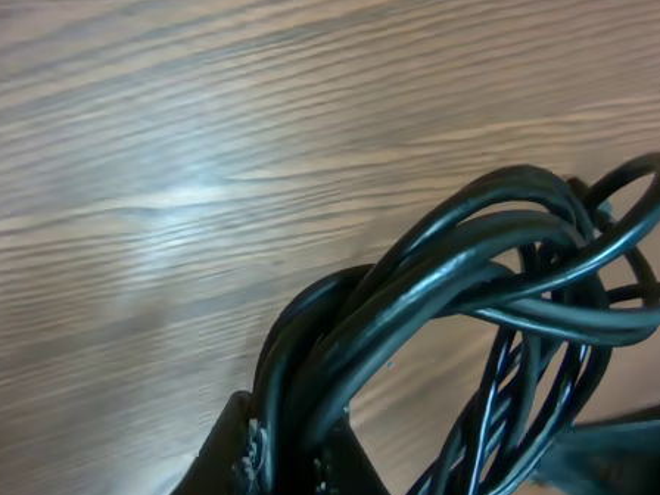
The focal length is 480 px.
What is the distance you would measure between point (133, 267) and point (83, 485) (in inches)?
5.17

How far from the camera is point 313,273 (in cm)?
33.2

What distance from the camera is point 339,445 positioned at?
7.1 cm

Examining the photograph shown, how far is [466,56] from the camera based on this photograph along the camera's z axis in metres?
0.39

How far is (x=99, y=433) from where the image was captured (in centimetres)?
27.3

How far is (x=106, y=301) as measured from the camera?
27.7 centimetres

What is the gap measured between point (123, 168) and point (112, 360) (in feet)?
0.38

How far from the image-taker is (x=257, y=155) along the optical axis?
1.043 ft

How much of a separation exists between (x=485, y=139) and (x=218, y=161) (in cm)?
21.9

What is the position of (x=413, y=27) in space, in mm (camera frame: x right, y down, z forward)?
(63, -169, 372)

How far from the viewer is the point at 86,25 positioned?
0.28 metres

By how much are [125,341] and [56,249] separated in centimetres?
6.7

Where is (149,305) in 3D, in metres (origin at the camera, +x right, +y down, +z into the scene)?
(-0.111, 0.036, 0.287)

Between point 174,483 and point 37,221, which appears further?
point 174,483

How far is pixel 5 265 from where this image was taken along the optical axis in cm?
25.6

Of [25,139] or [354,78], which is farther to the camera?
[354,78]

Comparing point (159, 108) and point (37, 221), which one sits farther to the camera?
point (159, 108)
